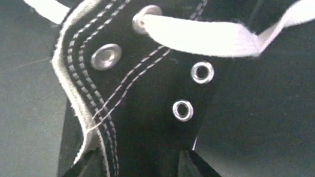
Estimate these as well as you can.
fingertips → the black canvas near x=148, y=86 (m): 0.034
